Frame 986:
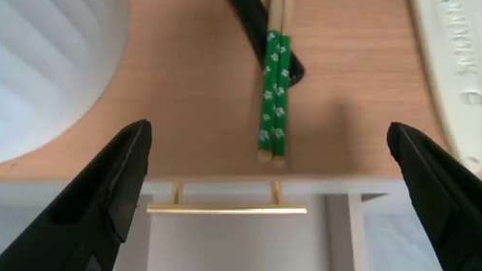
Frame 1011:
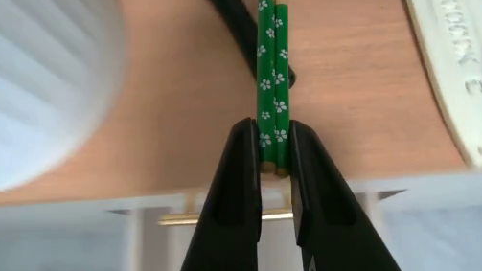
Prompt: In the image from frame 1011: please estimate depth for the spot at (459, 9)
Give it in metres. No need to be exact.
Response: Around 0.19 m.

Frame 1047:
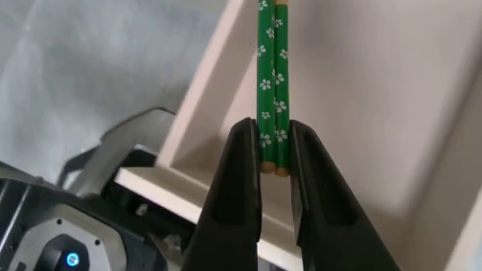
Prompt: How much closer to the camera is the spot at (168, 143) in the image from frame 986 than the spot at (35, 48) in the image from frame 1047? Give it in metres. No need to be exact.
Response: 0.87 m.

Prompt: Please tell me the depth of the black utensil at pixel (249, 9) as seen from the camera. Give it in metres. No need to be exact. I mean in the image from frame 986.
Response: Around 0.20 m.

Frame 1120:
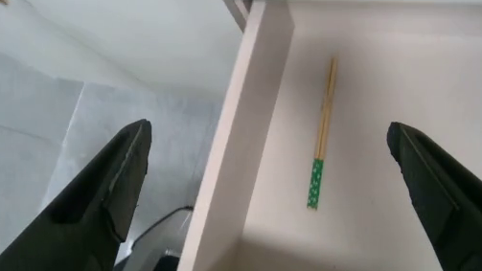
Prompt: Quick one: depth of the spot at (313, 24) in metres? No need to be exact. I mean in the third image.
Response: Around 0.50 m.

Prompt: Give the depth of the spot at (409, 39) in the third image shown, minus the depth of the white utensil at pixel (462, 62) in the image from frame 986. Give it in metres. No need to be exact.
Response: 0.29 m.

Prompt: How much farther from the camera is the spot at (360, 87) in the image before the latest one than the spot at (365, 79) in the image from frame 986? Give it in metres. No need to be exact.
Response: 0.29 m.

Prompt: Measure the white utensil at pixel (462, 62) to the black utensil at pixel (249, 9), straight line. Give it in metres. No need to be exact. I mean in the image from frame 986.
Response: Around 0.13 m.

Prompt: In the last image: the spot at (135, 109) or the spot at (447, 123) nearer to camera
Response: The spot at (447, 123).

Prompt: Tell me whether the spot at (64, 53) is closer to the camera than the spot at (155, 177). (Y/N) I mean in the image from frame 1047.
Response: N.

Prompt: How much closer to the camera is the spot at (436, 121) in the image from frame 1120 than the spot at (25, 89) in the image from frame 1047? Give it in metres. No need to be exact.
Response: 0.65 m.

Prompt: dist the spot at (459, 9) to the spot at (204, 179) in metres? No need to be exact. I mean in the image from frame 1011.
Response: Around 0.19 m.

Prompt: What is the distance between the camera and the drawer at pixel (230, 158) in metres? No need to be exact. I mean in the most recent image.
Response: Around 0.38 m.

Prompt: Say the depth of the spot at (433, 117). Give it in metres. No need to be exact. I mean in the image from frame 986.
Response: Around 0.18 m.

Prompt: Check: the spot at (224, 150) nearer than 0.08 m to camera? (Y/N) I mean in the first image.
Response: N.

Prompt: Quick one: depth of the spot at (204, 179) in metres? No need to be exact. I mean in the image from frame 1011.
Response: Around 0.18 m.

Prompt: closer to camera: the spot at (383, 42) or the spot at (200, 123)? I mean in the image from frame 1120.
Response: The spot at (383, 42).

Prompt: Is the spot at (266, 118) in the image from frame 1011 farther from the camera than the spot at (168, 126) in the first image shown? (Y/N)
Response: N.

